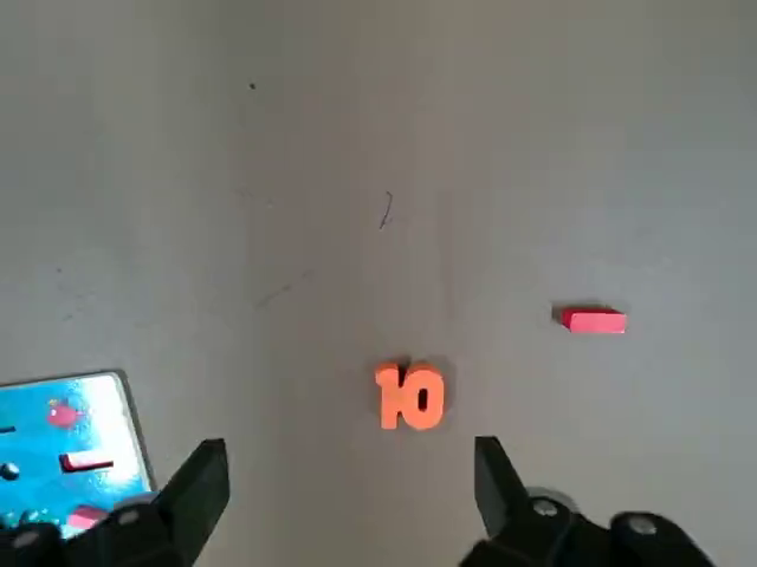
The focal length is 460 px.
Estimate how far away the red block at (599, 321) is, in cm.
24.4
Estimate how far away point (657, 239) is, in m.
0.260
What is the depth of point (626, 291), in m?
0.266
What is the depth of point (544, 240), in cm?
26.1
